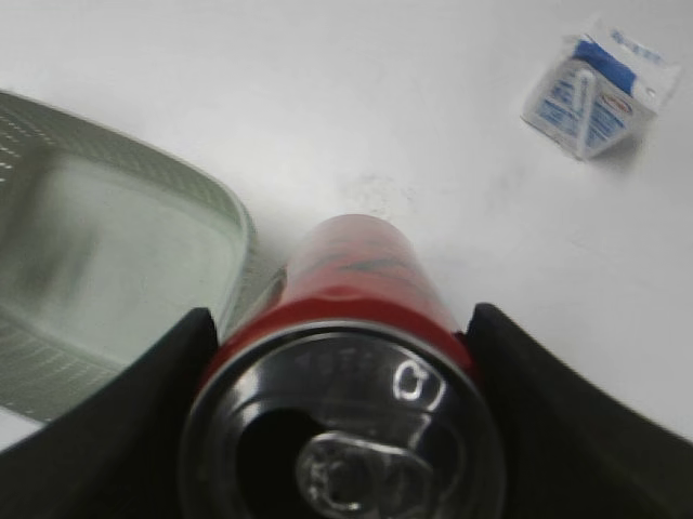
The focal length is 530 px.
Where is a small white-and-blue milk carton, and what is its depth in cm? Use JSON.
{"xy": [601, 88], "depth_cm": 32.6}
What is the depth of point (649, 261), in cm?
40.6
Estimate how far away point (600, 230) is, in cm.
40.9
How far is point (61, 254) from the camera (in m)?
0.382
